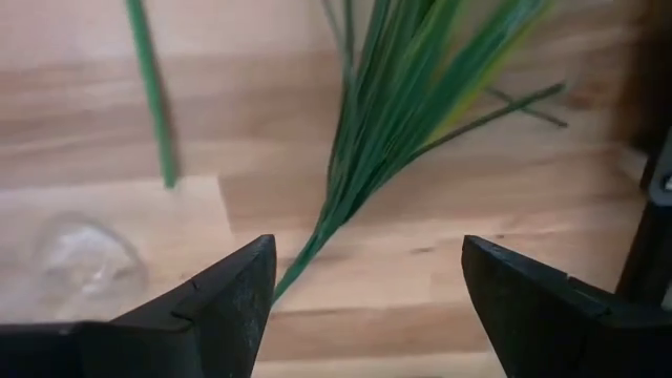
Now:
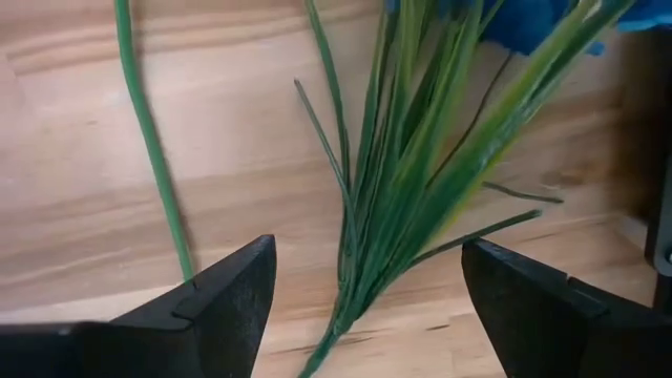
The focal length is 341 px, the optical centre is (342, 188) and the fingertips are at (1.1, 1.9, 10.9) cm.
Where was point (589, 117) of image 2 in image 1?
[609, 30]
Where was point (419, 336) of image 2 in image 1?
[400, 258]
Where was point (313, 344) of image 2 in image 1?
[293, 256]
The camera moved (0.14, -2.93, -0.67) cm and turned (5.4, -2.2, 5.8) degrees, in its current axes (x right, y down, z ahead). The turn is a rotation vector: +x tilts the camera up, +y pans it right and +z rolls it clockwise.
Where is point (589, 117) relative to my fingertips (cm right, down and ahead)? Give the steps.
Match in image 1: (609, 30)
Lens distortion: small
With the camera's turn undone = (609, 30) rotated by (-5.4, 2.2, -5.8) degrees = (603, 37)
Parallax in y = 37 − 117 = -80 px
Pixels from centre = 37 − 188 = -151 px
Depth = (focal length × move down − pixels from centre × move ahead) / parallax = (341 × (-2.93) − (-151) × (-0.67)) / (-80) = (-999.13 − 101.17) / (-80) = -1100.3 / (-80) = 13.8 cm
Right of the camera = (x − centre x) × depth / focal length = (589 − 342) × 13.8 / 341 = 10.0 cm
Down from the camera = (y − centre y) × depth / focal length = (117 − 188) × 13.8 / 341 = -2.9 cm
Offset = (right, down, depth) − fingertips = (10.0, -2.9, 13.8) − (1.1, 1.9, 10.9) = (8.9, -4.8, 2.9) cm
Between the fingers? no
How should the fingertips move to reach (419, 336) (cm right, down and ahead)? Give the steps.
Match in image 1: (400, 258)
Lens distortion: small
With the camera's turn undone = (400, 258) rotated by (-5.4, 2.2, -5.8) degrees = (424, 286)
Parallax in y = 286 − 336 = -50 px
Pixels from centre = 286 − 188 = 98 px
Depth = (focal length × move down − pixels from centre × move ahead) / parallax = (341 × (-2.93) − 98 × (-0.67)) / (-50) = (-999.13 − (-65.66)) / (-50) = -933.47 / (-50) = 18.7 cm
Right of the camera = (x − centre x) × depth / focal length = (419 − 342) × 18.7 / 341 = 4.2 cm
Down from the camera = (y − centre y) × depth / focal length = (336 − 188) × 18.7 / 341 = 8.1 cm
Offset = (right, down, depth) − fingertips = (4.2, 8.1, 18.7) − (1.1, 1.9, 10.9) = (3.1, 6.2, 7.8) cm
Between the fingers? no
